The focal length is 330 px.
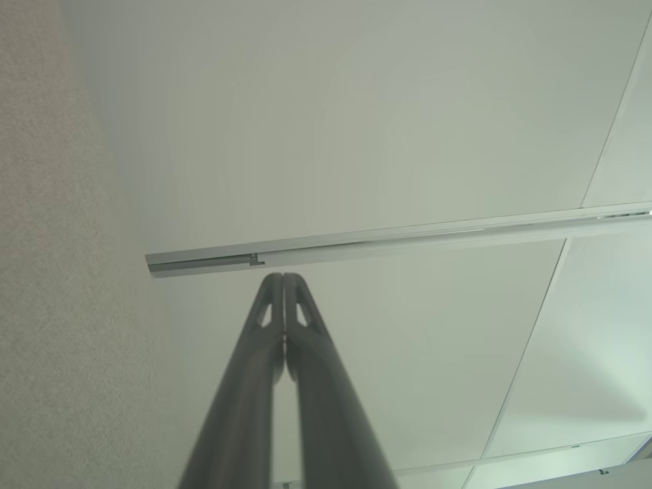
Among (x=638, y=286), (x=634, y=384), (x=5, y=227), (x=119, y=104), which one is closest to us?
(x=5, y=227)

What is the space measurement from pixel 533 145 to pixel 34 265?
896 millimetres

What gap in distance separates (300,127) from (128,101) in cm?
31.4

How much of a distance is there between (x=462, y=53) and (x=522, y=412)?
1.15 m

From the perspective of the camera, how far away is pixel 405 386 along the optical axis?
1.02 metres

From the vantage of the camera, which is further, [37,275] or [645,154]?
[645,154]

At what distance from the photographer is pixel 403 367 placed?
981 mm

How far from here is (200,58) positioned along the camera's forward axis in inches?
21.85

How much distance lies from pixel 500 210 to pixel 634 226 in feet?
1.20

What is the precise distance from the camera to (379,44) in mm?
624

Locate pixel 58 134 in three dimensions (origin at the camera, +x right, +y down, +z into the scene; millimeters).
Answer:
(-215, -89, 245)

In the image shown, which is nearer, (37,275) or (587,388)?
(37,275)

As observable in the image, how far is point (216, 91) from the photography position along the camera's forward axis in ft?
1.92

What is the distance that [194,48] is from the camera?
1.792 feet

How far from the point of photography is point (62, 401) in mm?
199

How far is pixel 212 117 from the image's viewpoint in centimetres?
60.4

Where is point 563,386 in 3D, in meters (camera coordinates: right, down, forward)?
(0.785, 0.473, 1.143)

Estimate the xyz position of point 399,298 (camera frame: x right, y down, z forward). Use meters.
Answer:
(0.185, 0.138, 0.866)

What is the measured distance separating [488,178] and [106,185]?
75.6cm

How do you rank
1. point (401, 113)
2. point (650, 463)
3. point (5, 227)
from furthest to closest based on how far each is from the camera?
point (650, 463) → point (401, 113) → point (5, 227)

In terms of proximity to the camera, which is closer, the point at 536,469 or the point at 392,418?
the point at 392,418

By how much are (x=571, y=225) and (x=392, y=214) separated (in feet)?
1.39

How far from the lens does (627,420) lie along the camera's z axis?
134.7cm
